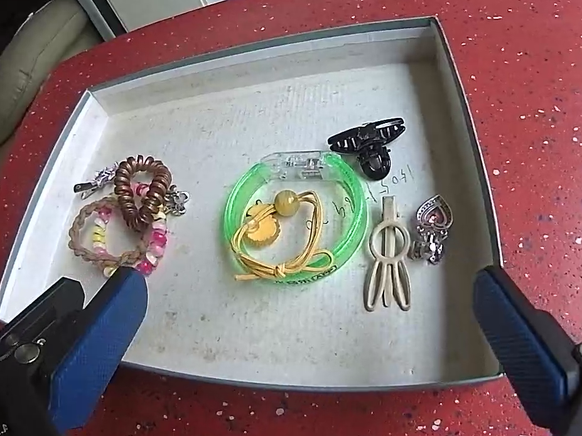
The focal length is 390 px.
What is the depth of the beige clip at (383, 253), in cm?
18.5
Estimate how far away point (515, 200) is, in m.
0.181
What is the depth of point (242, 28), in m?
0.350
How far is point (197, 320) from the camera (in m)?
0.184
